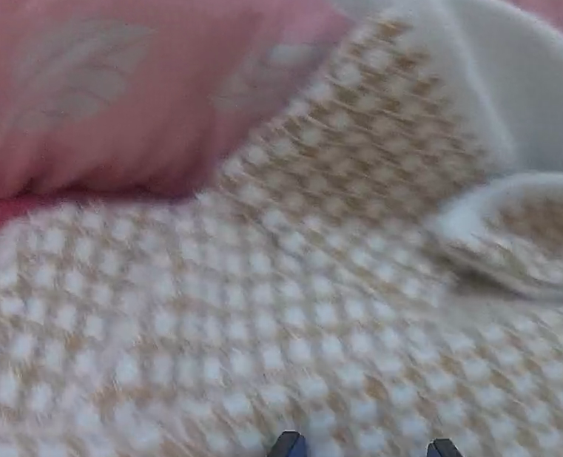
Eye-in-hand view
### Can you tell how far pixel 310,231 is from the camera, in metres? Reply in plain English.
It's about 0.213 meters away.

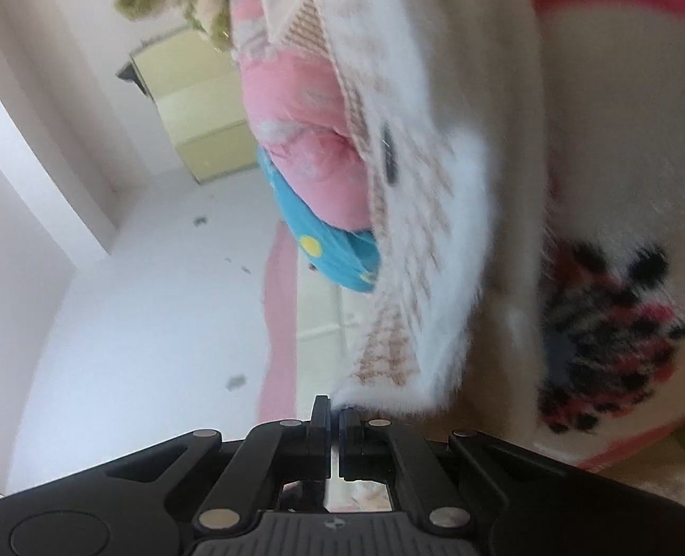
### Can you tell how far pixel 282,338 is from the camera, in metres? Reply in plain English.
It's about 1.494 meters away.

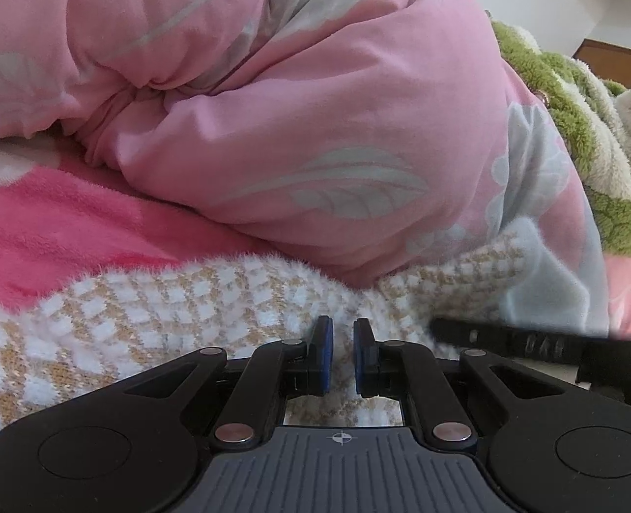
### Can you tell how far pixel 409,152 is from the camera, in metres? Reply in plain English.
It's about 0.154 meters away.

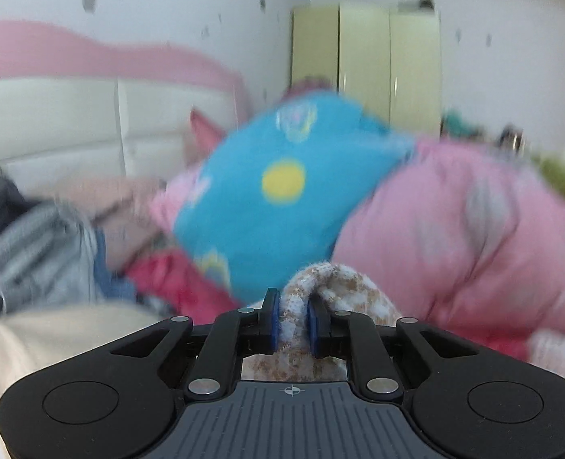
### Can you tell how far pixel 250,200 is from the camera, in metres? Reply in plain English.
It's about 0.390 meters away.

